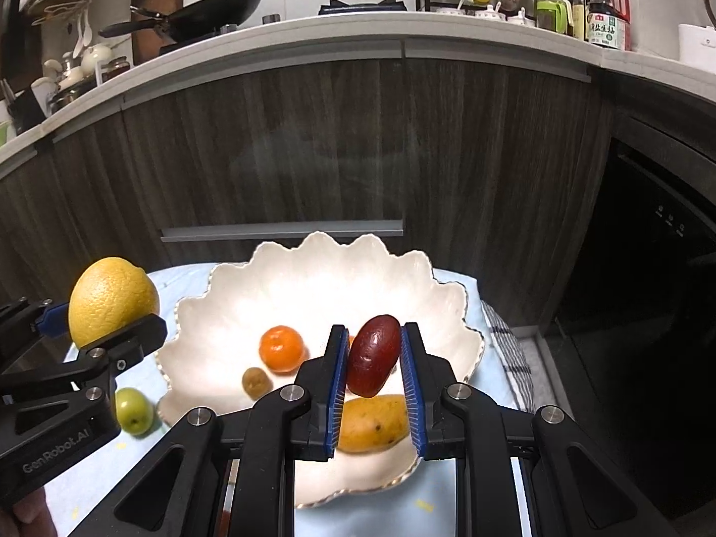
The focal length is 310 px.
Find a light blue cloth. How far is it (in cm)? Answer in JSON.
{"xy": [372, 517], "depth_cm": 17.1}
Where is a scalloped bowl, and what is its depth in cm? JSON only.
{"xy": [319, 285], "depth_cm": 35.5}
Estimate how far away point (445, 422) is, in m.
0.067
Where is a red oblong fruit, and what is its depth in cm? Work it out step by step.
Position in the image: (375, 348)
Opposite edges: (352, 342), (393, 366)
Span in the image = sqrt((393 - 352)**2 + (366 - 342)**2) = 48 px
True span ~ 1.7 cm
Distance from the camera = focal length * true span / span in the image = 310 * 1.7 / 48 = 11.0 cm
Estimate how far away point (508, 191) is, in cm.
56.3
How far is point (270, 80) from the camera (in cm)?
45.3
